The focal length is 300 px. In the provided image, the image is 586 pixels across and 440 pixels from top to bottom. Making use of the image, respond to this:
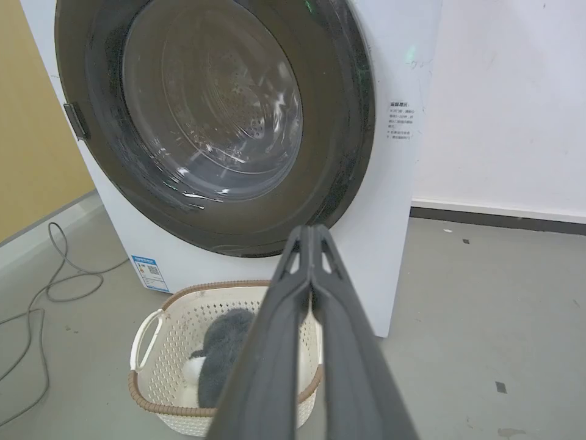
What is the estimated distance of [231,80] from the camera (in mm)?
466

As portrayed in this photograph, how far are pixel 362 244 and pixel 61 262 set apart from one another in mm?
1004

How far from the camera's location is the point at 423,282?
0.787 metres

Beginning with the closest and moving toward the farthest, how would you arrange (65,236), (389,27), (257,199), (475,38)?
(389,27), (257,199), (475,38), (65,236)

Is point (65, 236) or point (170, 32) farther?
point (65, 236)

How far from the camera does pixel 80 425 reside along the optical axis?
0.558 metres

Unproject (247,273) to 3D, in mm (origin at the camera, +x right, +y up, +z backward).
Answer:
(-95, -113, -636)

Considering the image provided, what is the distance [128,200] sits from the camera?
576mm

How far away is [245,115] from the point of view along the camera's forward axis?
49.2 centimetres

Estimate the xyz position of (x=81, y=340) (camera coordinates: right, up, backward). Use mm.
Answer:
(-507, -289, -722)

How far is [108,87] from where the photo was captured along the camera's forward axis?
1.576ft

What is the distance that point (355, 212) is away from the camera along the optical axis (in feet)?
1.552

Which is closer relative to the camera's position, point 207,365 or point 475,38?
point 207,365

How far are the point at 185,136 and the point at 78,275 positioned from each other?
67.4cm

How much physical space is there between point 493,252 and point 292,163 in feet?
2.415

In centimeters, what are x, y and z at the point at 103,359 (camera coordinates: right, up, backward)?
(-42.4, -31.2, -67.4)

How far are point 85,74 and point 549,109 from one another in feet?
3.379

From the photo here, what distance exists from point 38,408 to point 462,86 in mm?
1219

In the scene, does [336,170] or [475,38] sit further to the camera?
[475,38]

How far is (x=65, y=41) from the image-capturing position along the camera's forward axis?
0.434m

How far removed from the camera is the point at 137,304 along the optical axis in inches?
31.69

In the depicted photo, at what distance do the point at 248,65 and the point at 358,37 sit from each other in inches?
7.39

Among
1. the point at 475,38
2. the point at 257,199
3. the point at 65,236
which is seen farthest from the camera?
the point at 65,236
